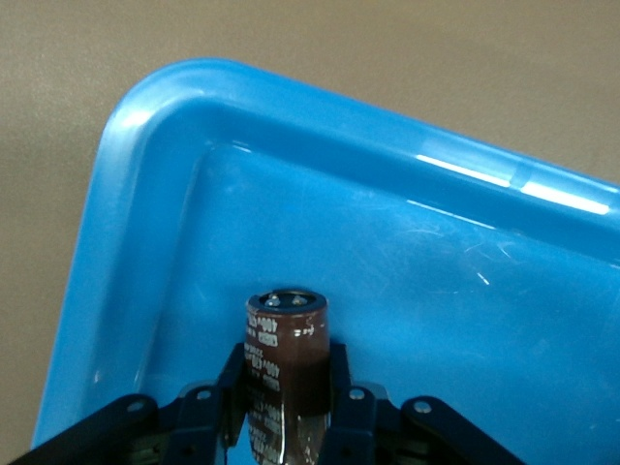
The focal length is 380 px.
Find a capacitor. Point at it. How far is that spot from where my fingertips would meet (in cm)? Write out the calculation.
Where the fingertips would meet: at (289, 378), depth ≈ 16.4 cm
Capacitor: at (284, 374), depth ≈ 12.7 cm
Ahead = object depth − fingertip depth = 12.7 − 16.4 = -3.7 cm
Right of the fingertips ≈ 0.1 cm
Down from the fingertips ≈ -1.6 cm
Total distance = √(ahead² + right² + down²) = √((-3.7)² + 0.1² + (-1.6)²) = 4.0 cm
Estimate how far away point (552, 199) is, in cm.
12.2
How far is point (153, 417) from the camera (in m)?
0.109
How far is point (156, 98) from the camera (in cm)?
11.4
